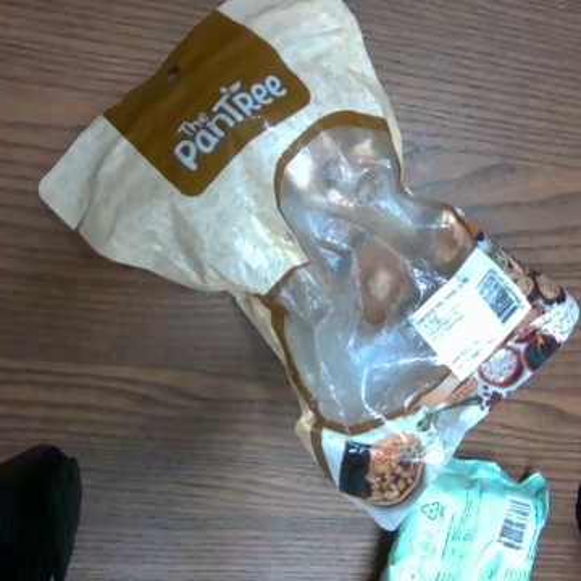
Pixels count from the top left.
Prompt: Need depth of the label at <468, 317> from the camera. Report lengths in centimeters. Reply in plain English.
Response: The estimated depth of the label at <468, 317> from the camera is 23.3 cm.

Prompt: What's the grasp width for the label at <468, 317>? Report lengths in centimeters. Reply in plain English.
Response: The span of the label at <468, 317> from edge to edge is 4.6 cm.

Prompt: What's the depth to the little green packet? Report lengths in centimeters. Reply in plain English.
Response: Along the camera's viewing axis, the little green packet is 25.8 cm out.

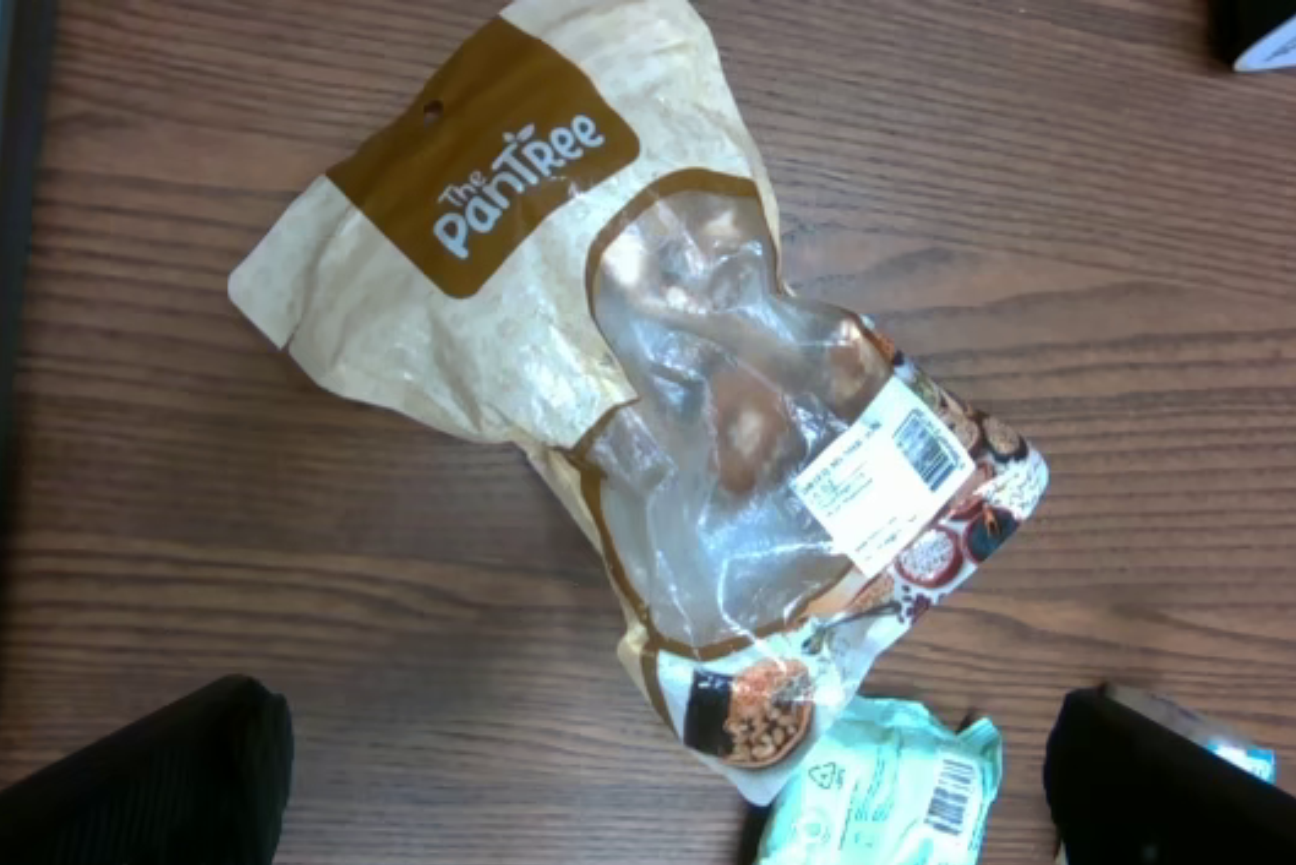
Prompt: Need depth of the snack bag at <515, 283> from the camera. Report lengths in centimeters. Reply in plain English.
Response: The estimated depth of the snack bag at <515, 283> from the camera is 19.9 cm.

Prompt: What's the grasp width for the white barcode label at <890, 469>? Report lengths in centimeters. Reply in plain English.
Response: The span of the white barcode label at <890, 469> from edge to edge is 4.7 cm.

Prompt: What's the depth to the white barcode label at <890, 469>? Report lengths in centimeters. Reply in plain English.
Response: Along the camera's viewing axis, the white barcode label at <890, 469> is 23.3 cm out.

